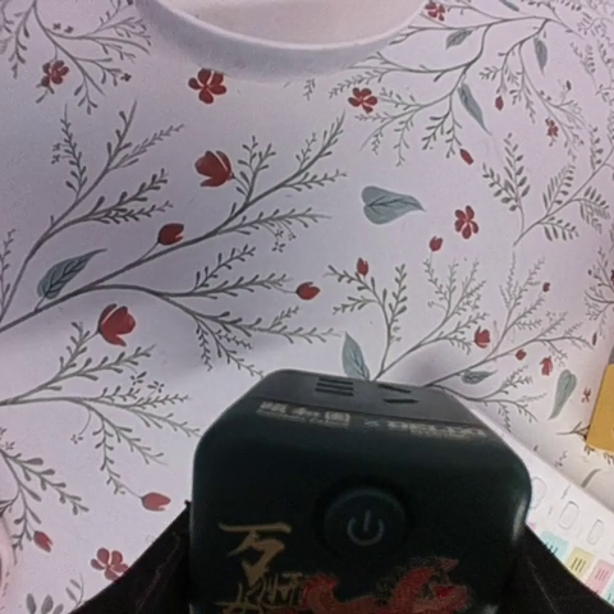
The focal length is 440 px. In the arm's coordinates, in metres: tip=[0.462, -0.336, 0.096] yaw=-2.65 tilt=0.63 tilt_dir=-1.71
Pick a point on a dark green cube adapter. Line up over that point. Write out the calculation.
Dark green cube adapter: at (360, 493)
Where the gripper would land: (344, 522)
Error right in the image ≈ -0.011 m (measured in the arm's xy plane; from this camera angle, the point appears right of the landing spot)
Error up in the image ≈ 0.023 m
Image right, in the arm's axes = (cos(yaw), sin(yaw)) = (cos(-2.65), sin(-2.65)) = (-0.882, -0.472)
Image up, in the arm's axes = (-sin(yaw), cos(yaw)) = (0.472, -0.882)
Move = error right · image right + error up · image up = -0.011 · (-0.882, -0.472) + 0.023 · (0.472, -0.882) = (0.021, -0.015) m
Goal = tip + move = (0.462, -0.336) + (0.021, -0.015) = (0.483, -0.351) m
Distance to move = √(0.021² + (-0.015)²) = 0.026 m
Lined up already (within 0.02 m)? 0.026 ≥ 0.02, so no
